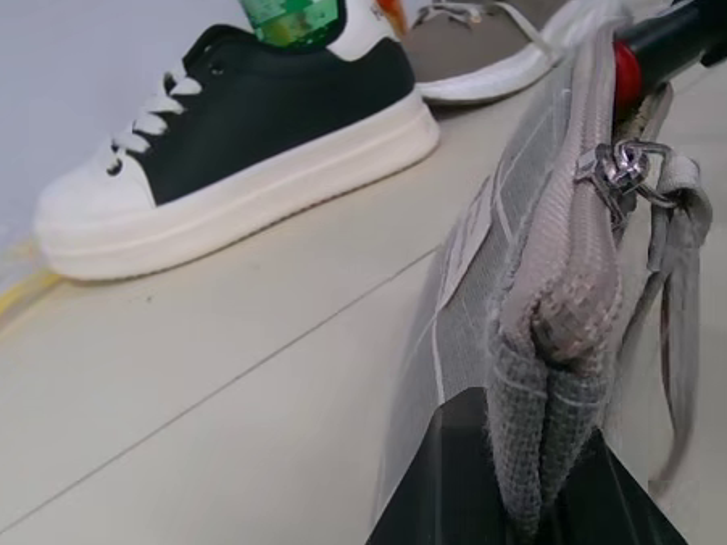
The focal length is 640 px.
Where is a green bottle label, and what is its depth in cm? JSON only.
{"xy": [289, 4], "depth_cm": 36.7}
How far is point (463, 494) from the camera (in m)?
0.07
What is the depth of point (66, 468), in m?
0.25
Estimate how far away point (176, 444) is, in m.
0.24
